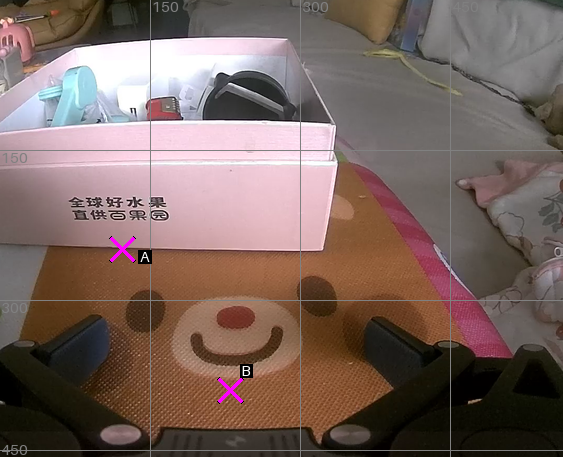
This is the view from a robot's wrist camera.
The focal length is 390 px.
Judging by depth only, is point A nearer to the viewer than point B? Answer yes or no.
no
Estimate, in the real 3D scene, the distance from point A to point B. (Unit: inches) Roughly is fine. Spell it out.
four inches
